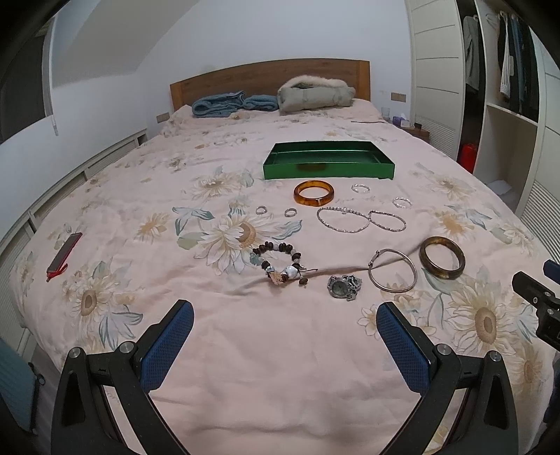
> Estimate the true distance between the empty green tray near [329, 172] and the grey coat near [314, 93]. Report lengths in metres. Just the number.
1.141
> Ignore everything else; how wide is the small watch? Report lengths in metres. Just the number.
0.039
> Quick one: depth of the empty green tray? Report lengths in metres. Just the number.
0.450
